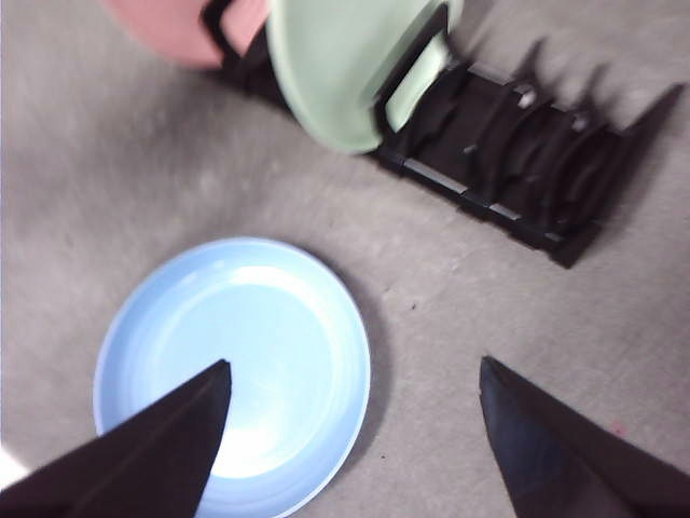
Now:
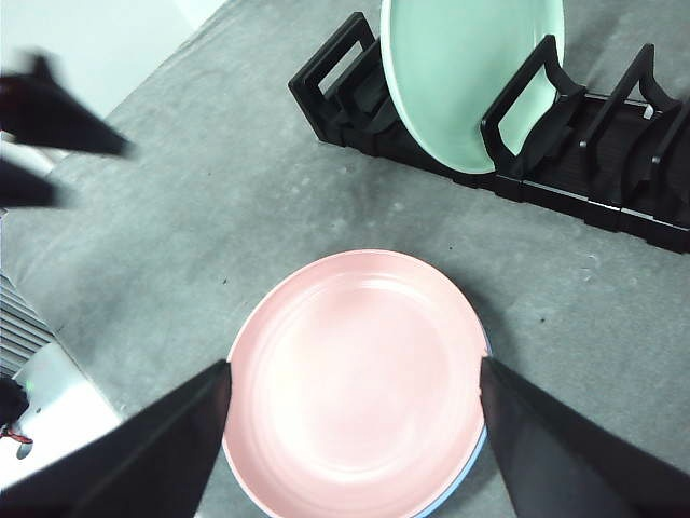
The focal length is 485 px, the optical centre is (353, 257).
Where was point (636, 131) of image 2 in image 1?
[513, 120]
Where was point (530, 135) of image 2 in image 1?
[415, 109]
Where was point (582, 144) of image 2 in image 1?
[467, 149]
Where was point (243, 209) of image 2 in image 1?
[82, 146]
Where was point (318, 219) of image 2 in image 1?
[182, 171]
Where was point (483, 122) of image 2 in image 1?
[372, 100]
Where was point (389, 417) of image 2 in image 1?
[270, 404]
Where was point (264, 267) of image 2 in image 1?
[118, 226]
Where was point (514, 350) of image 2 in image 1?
[387, 336]
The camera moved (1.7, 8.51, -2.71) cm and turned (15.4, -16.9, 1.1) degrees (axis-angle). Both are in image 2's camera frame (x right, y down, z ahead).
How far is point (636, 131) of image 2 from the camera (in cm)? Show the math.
Match in image 1: (513, 120)
Lens distortion: small
Corrected for the turn = (513, 120) rotated by (-15.4, 16.9, -1.1) degrees = (682, 240)
Disparity in y = 240 - 131 = 109 px
Pixels from centre = 240 - 257 = -17 px
Depth = (focal length * move down - pixels from centre * move ahead) / disparity = (485 * 8.51 - (-17) * (-2.71)) / 109 = (4127.35 - 46.07) / 109 = 4081.28 / 109 = 37.4 cm
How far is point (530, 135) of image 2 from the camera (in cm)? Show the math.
Match in image 1: (415, 109)
Lens distortion: small
Corrected for the turn = (415, 109) rotated by (-15.4, 16.9, -1.1) degrees = (563, 236)
Disparity in y = 236 - 135 = 101 px
Pixels from centre = 236 - 257 = -21 px
Depth = (focal length * move down - pixels from centre * move ahead) / disparity = (485 * 8.51 - (-21) * (-2.71)) / 101 = (4127.35 - 56.91) / 101 = 4070.44 / 101 = 40.3 cm
